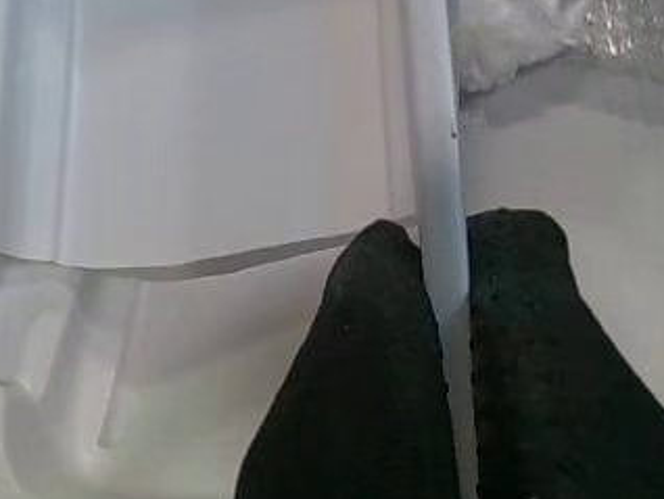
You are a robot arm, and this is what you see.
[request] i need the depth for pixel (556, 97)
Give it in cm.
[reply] Roughly 30.7 centimeters.
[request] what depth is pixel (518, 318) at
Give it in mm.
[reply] Roughly 72 millimeters.
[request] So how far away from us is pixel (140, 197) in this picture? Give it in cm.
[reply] Roughly 17.3 centimeters.
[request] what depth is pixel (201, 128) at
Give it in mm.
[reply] Roughly 166 millimeters.
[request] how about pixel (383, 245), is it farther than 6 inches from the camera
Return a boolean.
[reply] False
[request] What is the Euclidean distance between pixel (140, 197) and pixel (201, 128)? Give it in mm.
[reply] Roughly 20 millimeters.
